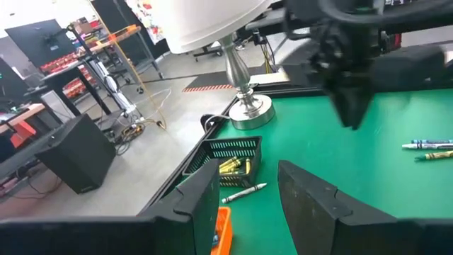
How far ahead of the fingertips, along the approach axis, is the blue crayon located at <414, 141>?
The remaining forward travel before the fingers are even with the blue crayon located at <414, 141> is 10.7 inches.
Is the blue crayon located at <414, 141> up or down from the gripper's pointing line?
For pointing at the blue crayon located at <414, 141>, the required vertical shift in gripper coordinates is down.
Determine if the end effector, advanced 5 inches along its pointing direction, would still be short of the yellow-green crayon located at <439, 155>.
yes
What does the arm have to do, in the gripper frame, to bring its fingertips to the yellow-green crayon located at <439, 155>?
The TCP reaches the yellow-green crayon located at <439, 155> after a tool-frame translation of 12.8 inches right, 4.2 inches down and 9.1 inches forward.
